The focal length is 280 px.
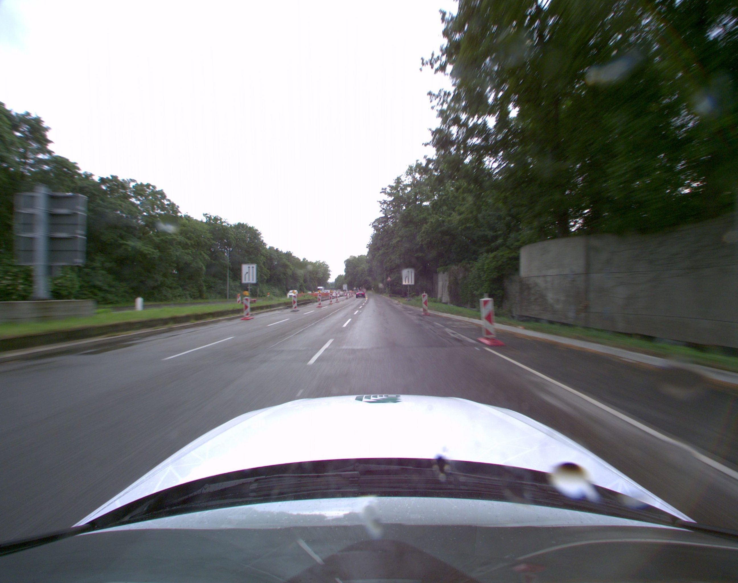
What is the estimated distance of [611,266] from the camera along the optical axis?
10.4 m

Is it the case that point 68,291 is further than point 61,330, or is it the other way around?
point 68,291

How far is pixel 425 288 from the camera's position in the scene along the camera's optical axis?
37131 millimetres

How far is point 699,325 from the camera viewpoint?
8.30 metres

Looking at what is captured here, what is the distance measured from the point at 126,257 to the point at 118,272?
4803mm

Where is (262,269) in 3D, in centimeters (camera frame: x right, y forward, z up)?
(-2638, 6510, 469)

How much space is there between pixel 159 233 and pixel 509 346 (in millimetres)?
41259

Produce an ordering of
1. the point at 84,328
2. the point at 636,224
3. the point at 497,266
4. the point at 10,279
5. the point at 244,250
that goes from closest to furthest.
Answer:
the point at 84,328
the point at 636,224
the point at 497,266
the point at 10,279
the point at 244,250

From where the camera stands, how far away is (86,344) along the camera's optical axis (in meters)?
8.04

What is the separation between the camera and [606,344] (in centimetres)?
638

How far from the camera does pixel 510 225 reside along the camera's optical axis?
25.0 m

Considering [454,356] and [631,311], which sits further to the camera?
[631,311]

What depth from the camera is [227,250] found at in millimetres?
52690

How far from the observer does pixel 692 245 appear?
8.49m

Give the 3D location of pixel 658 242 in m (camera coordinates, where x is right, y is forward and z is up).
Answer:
(9.64, 9.35, 1.59)

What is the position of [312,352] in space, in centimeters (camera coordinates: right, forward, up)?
(-154, 690, -155)

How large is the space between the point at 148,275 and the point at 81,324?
3075cm

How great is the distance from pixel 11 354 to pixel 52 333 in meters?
1.26

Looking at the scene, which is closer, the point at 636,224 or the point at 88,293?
the point at 636,224

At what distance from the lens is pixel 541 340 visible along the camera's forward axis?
777 centimetres

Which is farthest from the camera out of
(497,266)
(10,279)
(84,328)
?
(10,279)

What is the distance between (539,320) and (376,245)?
64979 millimetres

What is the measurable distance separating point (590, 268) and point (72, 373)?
15.5 metres
